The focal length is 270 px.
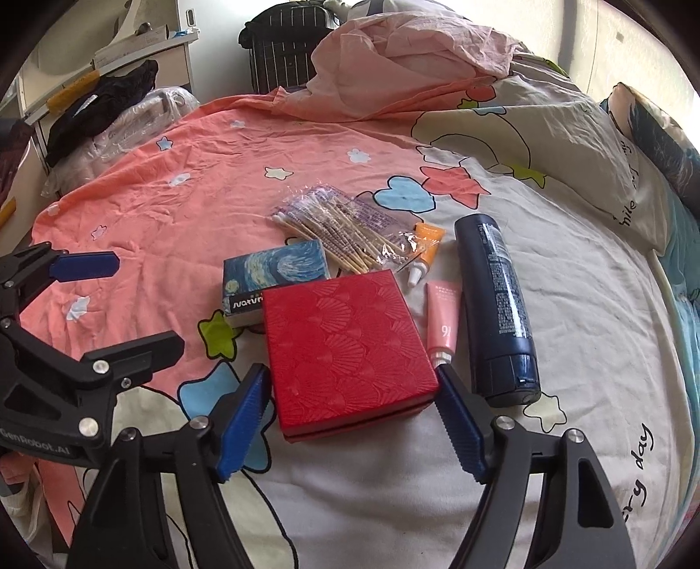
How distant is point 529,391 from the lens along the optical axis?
103 millimetres

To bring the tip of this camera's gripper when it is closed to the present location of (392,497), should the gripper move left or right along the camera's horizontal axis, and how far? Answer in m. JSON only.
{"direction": "right", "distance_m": 0.018}

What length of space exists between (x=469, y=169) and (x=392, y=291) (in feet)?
0.794

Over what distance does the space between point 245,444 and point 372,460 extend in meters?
0.062

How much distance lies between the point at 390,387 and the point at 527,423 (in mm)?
91

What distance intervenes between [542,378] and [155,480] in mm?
196

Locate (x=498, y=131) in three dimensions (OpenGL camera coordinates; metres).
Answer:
(0.204, 0.233, -0.276)

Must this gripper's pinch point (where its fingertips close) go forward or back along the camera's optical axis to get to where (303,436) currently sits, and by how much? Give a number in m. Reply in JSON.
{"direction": "back", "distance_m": 0.027}

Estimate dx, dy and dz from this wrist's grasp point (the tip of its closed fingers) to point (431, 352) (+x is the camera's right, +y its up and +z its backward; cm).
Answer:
(4.2, 0.8, -0.8)

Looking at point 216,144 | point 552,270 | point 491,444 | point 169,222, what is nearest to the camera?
point 491,444

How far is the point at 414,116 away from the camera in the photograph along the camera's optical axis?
330mm

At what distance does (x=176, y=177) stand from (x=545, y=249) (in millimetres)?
447

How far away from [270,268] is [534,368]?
0.154 metres

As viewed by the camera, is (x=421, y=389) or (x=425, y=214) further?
(x=425, y=214)

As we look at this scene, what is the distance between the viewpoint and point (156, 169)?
287 millimetres

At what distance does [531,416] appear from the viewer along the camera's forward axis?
4.57 inches

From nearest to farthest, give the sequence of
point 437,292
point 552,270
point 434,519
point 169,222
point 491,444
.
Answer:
point 491,444
point 434,519
point 437,292
point 552,270
point 169,222

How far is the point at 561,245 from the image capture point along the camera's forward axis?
0.203m

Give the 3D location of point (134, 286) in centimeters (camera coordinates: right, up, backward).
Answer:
(-18.3, 1.1, -17.3)

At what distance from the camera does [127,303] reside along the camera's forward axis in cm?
16.4

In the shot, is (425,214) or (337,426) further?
(425,214)

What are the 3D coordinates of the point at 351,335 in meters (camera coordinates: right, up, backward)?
(0.000, -0.015, -0.113)

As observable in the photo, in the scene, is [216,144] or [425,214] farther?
[216,144]

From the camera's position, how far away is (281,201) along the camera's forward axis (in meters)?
0.230

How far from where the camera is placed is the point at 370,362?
0.105 m

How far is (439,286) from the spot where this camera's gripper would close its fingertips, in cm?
8.2

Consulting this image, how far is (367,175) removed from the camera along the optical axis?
0.258 m
